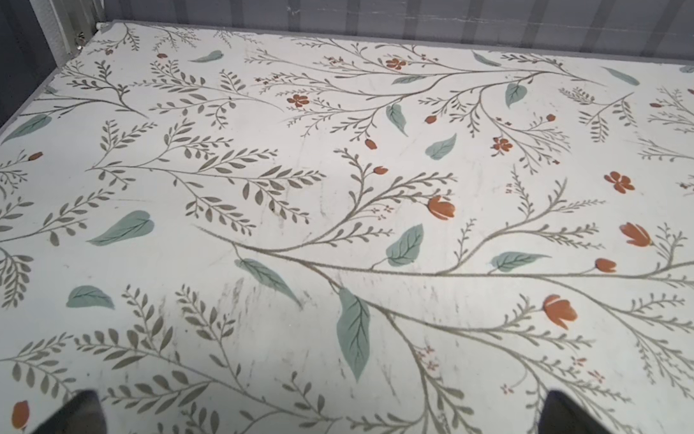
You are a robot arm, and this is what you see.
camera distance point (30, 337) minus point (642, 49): -22 cm
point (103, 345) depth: 18 cm
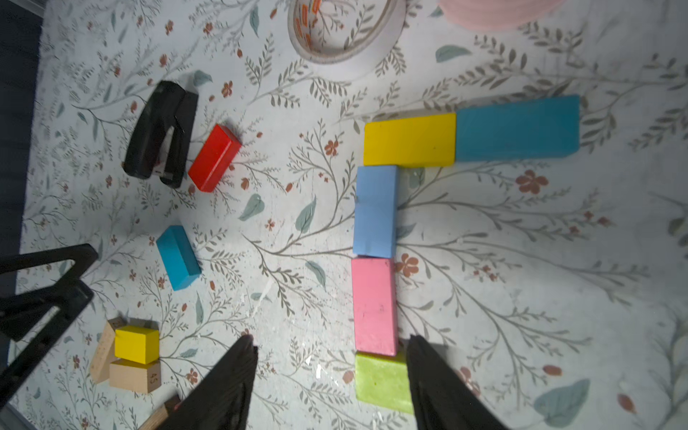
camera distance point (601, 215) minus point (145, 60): -19 cm
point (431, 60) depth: 18 cm
